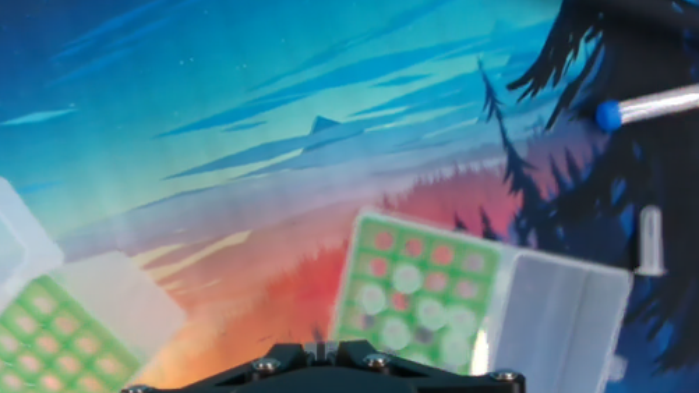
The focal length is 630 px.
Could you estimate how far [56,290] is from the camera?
15.08 inches

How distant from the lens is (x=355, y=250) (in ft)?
1.258

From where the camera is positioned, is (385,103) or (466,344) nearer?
(466,344)

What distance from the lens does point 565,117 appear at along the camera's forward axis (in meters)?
0.503

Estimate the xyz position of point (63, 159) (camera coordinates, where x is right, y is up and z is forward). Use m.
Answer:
(-0.233, 0.030, 0.508)

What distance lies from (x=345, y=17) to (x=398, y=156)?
0.389 ft

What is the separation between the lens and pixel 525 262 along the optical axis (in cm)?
46.9

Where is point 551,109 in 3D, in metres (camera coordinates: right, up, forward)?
(0.159, 0.069, 0.502)

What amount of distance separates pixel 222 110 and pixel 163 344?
199 mm

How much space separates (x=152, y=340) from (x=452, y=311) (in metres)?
0.269

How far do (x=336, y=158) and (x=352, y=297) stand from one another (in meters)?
0.156

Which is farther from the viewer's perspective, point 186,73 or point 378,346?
point 186,73

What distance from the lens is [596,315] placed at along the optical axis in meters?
0.438

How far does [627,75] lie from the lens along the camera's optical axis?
0.500m

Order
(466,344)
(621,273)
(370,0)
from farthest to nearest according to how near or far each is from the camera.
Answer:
(370,0) → (621,273) → (466,344)

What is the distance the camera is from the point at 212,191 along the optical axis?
51.0cm

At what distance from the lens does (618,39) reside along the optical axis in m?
0.498

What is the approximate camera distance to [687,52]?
1.631ft

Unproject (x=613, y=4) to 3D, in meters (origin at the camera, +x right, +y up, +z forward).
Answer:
(0.202, 0.147, 0.490)

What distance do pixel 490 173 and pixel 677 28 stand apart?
17.7cm

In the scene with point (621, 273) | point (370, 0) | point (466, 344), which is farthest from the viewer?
point (370, 0)

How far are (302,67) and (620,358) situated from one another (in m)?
0.346

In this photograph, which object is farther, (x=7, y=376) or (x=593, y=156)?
(x=593, y=156)
